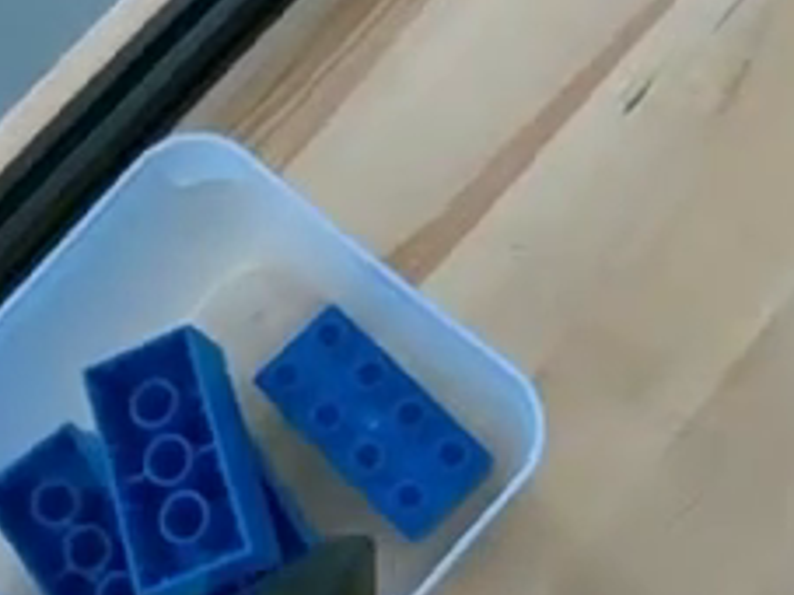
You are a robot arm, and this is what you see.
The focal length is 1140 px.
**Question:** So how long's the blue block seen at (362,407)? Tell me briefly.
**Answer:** About 66 mm.

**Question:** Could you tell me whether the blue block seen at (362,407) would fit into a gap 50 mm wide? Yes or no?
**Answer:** Yes

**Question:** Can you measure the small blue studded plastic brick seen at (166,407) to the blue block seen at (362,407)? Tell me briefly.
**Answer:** I'd say 52 mm.

